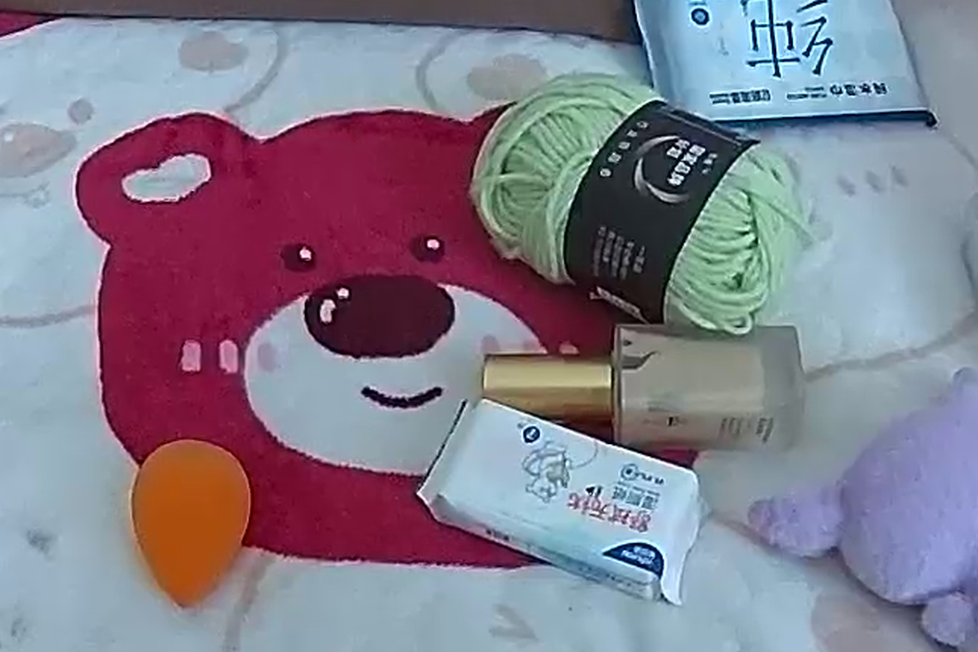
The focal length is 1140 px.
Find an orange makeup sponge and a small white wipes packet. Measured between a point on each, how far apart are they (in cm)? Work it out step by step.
Orange makeup sponge: pixel (188, 490), depth ≈ 35.0 cm
Small white wipes packet: pixel (601, 511), depth ≈ 36.4 cm
Gap in the image plane ≈ 13.3 cm
Depth gap = 36.4 - 35.0 = 1.4 cm
Distance = √(gap in the image plane² + depth gap²) = √(13.3² + 1.4²) = 13.4 cm
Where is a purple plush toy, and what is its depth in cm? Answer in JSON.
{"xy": [937, 517], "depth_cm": 34.4}
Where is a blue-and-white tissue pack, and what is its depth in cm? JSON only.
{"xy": [795, 46], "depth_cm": 46.7}
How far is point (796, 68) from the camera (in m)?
0.467
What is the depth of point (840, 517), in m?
0.363
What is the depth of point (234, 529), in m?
0.356
